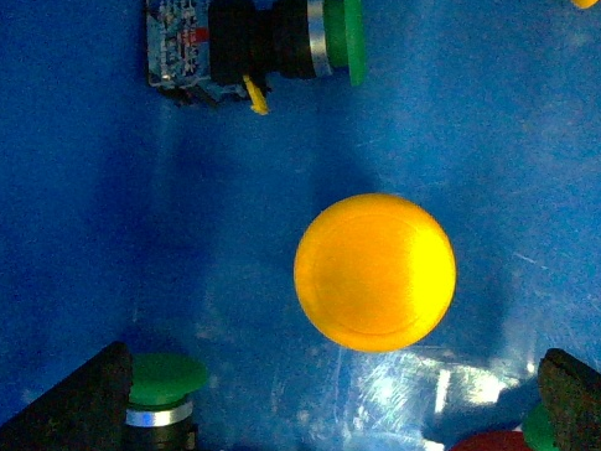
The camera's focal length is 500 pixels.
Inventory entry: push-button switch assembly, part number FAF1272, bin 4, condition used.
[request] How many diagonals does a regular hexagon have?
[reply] Nine diagonals
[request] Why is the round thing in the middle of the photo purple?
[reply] It isn't purple; the round thing in the middle is a yellow-orange colour.
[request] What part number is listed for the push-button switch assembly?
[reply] The listed part number is FAF1272.
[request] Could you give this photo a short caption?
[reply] Colorful push-button parts scattered on a shiny blue surface.
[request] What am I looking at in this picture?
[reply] A close view looks down on a blue surface holding a round yellow-orange piece, black parts with green caps, and some red and green pieces near the bottom edge, with dark gripper tips at the lower corners.
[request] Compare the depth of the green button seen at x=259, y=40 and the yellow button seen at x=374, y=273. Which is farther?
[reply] green button
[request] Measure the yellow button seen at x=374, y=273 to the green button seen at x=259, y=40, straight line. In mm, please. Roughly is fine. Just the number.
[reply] 97
